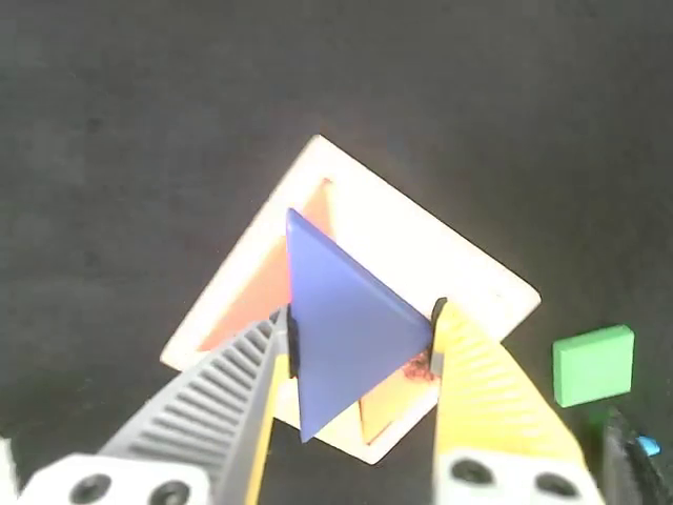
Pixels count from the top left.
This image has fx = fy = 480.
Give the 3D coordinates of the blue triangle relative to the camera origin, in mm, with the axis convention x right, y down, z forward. 9, 22, 123
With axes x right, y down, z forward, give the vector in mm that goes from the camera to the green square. 123, 52, 219
